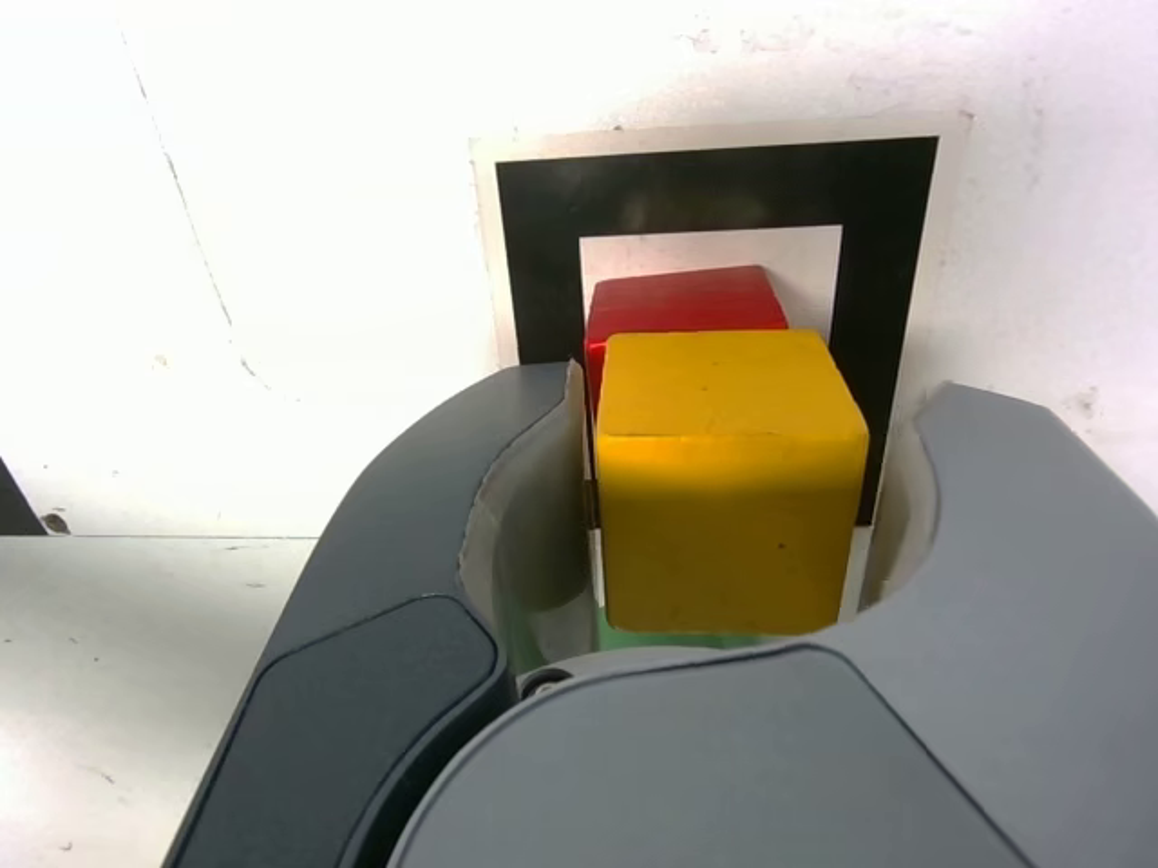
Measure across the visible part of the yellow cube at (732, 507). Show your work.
True size ≈ 5.2 cm
Opposite edges: (728, 331), (735, 633)
Apparent size = √((735 - 728)² + (633 - 331)²) = 302 px
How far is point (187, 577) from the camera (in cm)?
24.2
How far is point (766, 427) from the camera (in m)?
0.101
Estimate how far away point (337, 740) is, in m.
0.063
